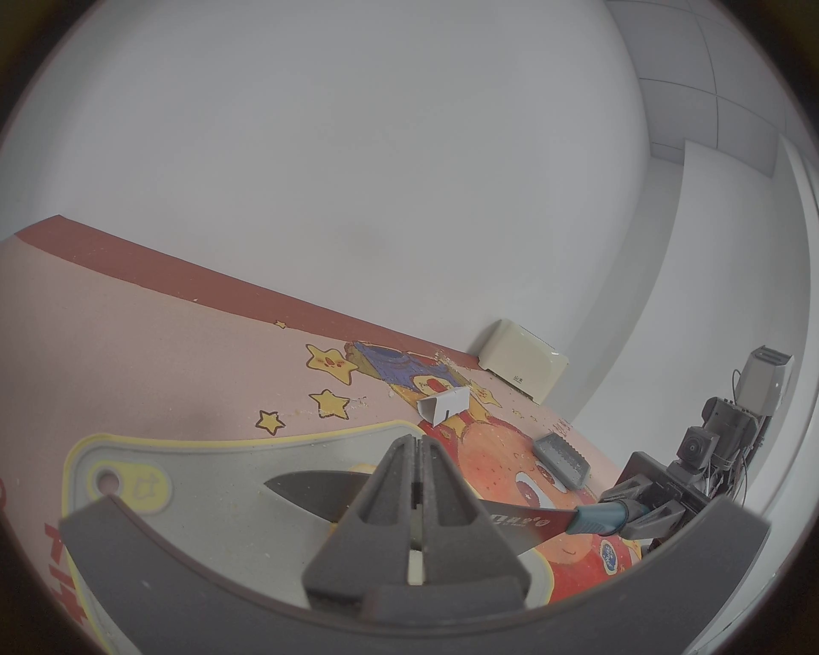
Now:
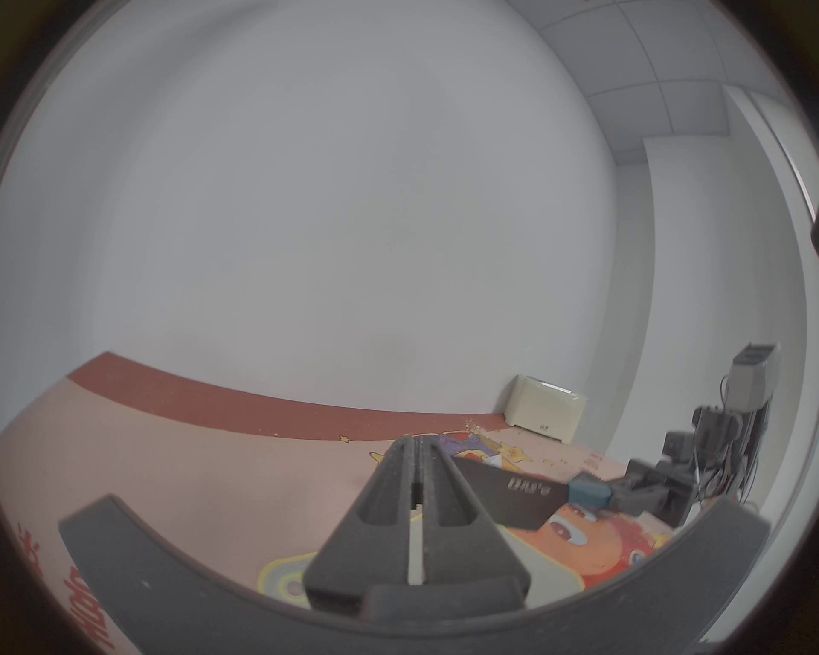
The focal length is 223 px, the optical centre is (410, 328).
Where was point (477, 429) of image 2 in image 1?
[447, 361]
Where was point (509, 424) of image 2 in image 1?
[482, 366]
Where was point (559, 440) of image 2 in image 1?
[531, 397]
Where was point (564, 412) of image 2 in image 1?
[542, 368]
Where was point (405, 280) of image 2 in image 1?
[397, 162]
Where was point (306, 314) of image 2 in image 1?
[268, 173]
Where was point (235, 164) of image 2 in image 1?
out of view
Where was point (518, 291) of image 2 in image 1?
[523, 225]
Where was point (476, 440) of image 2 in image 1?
[444, 370]
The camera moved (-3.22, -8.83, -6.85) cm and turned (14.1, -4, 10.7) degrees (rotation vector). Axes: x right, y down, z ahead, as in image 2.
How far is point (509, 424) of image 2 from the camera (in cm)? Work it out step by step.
Match in image 1: (482, 366)
Lens distortion: too large to triangulate
Depth: about 64.0 cm
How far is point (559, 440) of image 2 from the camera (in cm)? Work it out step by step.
Match in image 1: (531, 397)
Lens distortion: too large to triangulate
Depth: about 58.6 cm
